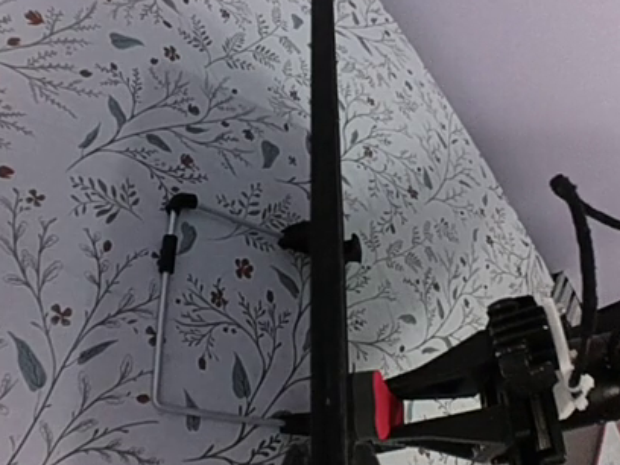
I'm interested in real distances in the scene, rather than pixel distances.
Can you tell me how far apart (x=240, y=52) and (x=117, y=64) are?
0.482 ft

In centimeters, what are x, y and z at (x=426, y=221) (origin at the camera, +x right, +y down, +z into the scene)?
(13.3, -1.3, 58.3)

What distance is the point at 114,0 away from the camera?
15.87 inches

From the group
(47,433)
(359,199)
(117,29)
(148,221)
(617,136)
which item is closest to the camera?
(47,433)

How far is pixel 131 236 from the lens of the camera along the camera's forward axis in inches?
13.04

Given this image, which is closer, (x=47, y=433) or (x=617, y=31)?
(x=47, y=433)

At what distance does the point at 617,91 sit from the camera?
67.2 centimetres

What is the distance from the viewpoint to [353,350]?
16.61 inches

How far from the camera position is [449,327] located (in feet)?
1.72

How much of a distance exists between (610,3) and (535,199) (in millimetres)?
343

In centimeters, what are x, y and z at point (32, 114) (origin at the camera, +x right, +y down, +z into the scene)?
(-18.9, -7.7, 31.2)

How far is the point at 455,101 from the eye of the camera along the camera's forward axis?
2.742ft

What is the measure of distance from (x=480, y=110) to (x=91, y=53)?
0.64 m

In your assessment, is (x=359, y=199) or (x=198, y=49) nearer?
(x=198, y=49)

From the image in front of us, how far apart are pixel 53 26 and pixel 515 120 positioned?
69.2cm

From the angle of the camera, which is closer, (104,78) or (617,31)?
(104,78)

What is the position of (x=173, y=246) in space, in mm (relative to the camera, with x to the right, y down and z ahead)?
(-93, 10, 345)

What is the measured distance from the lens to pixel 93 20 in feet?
1.25

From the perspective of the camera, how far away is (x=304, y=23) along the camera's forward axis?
59.6 cm

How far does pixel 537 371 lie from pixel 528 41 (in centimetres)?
69.0

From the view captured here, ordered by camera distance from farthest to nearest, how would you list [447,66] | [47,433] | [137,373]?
[447,66], [137,373], [47,433]

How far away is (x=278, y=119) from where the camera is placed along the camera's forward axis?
0.49 meters

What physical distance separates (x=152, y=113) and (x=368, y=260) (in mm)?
236
